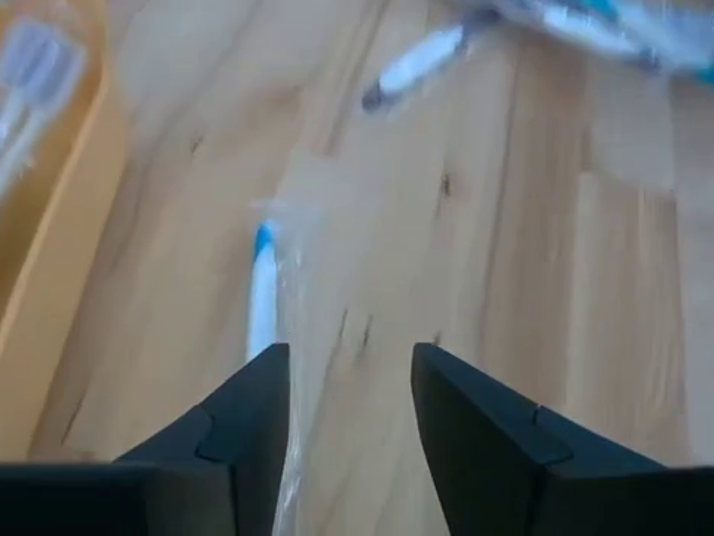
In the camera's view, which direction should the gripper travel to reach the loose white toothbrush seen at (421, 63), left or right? right
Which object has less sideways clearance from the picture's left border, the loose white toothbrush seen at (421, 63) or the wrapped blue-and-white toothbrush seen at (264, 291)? the wrapped blue-and-white toothbrush
